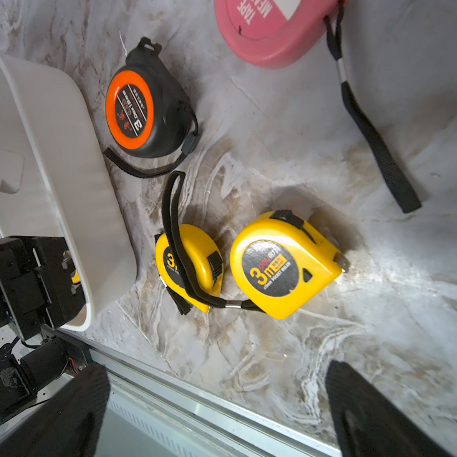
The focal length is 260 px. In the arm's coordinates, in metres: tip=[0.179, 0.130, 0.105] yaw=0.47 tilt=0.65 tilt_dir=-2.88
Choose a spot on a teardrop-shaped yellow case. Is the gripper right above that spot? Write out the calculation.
Teardrop-shaped yellow case: at (278, 267)
Going straight down, the gripper lands at: (292, 290)
Offset right in the picture ≈ -0.009 m
Offset up in the picture ≈ 0.011 m
Picture right, in the arm's axes = (cos(yaw), sin(yaw)) = (cos(0.47), sin(0.47)) = (0.892, 0.453)
Picture up, in the arm's axes = (-sin(yaw), cos(yaw)) = (-0.453, 0.892)
Move = offset right × picture right + offset up × picture up = -0.009 × (0.892, 0.453) + 0.011 × (-0.453, 0.892) = (-0.013, 0.006) m
New position = tip + move = (0.179, 0.130) + (-0.013, 0.006) = (0.166, 0.136) m
Length of the move = √((-0.013)² + 0.006²) = 0.014 m
Lined up (within 0.02 m)? 0.014 < 0.02, so yes
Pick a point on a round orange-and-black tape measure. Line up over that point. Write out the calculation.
Round orange-and-black tape measure: at (142, 111)
Going straight down, the gripper lands at: (292, 290)
Offset right in the picture ≈ -0.101 m
Offset up in the picture ≈ 0.090 m
Picture right, in the arm's axes = (cos(yaw), sin(yaw)) = (cos(0.47), sin(0.47)) = (0.892, 0.453)
Picture up, in the arm's axes = (-sin(yaw), cos(yaw)) = (-0.453, 0.892)
Move = offset right × picture right + offset up × picture up = -0.101 × (0.892, 0.453) + 0.090 × (-0.453, 0.892) = (-0.131, 0.035) m
New position = tip + move = (0.179, 0.130) + (-0.131, 0.035) = (0.048, 0.165) m
Length of the move = √((-0.131)² + 0.035²) = 0.136 m
Lined up before the move (within 0.02 m)? 0.136 ≥ 0.02, so no
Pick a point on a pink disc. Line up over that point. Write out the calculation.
Pink disc: at (270, 35)
Going straight down, the gripper lands at: (292, 290)
Offset right in the picture ≈ -0.023 m
Offset up in the picture ≈ 0.120 m
Picture right, in the arm's axes = (cos(yaw), sin(yaw)) = (cos(0.47), sin(0.47)) = (0.892, 0.453)
Picture up, in the arm's axes = (-sin(yaw), cos(yaw)) = (-0.453, 0.892)
Move = offset right × picture right + offset up × picture up = -0.023 × (0.892, 0.453) + 0.120 × (-0.453, 0.892) = (-0.075, 0.097) m
New position = tip + move = (0.179, 0.130) + (-0.075, 0.097) = (0.104, 0.227) m
Length of the move = √((-0.075)² + 0.097²) = 0.123 m
Lined up before the move (within 0.02 m)? 0.123 ≥ 0.02, so no
